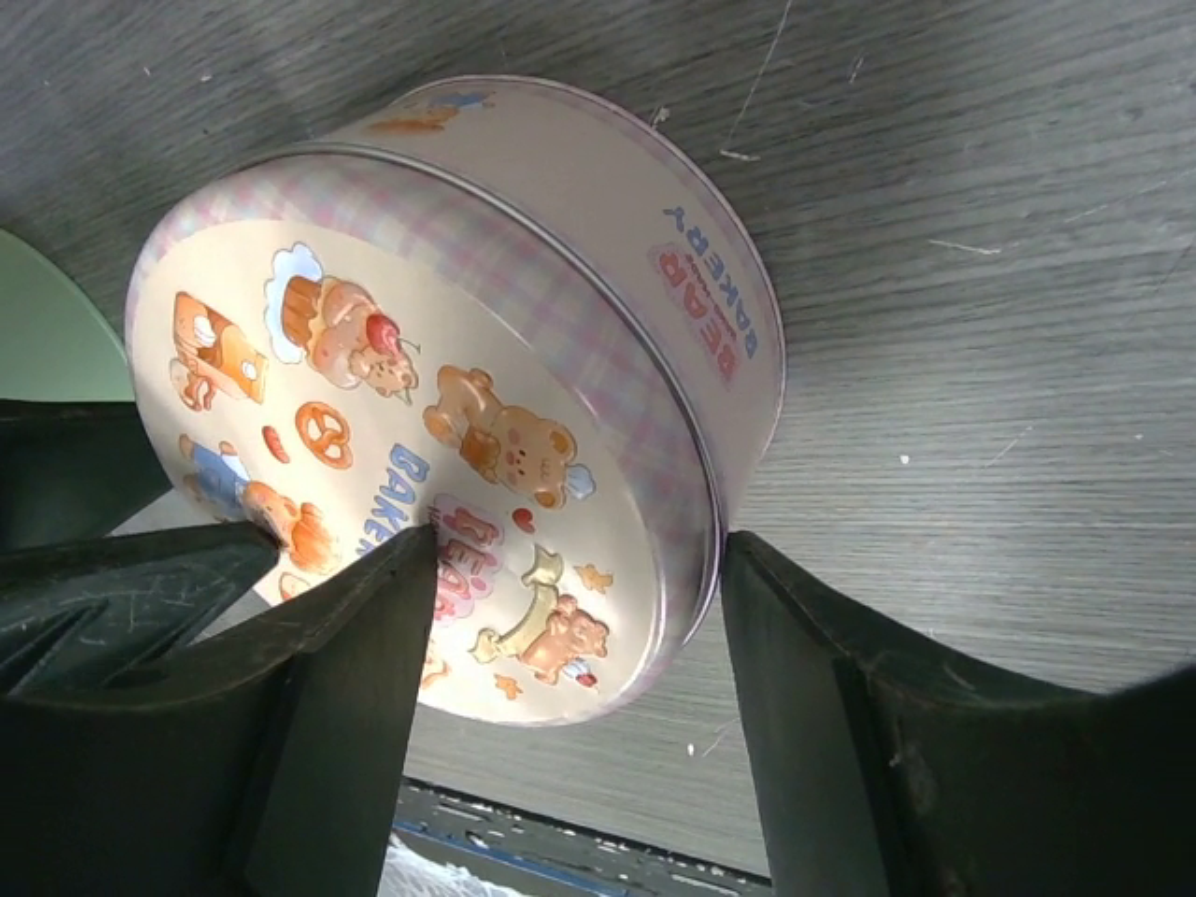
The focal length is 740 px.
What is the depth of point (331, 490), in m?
0.15
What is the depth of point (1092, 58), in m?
0.12
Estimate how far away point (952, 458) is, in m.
0.17
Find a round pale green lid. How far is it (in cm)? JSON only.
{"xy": [60, 350], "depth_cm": 26.2}
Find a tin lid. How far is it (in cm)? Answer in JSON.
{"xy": [367, 359], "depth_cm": 12.6}
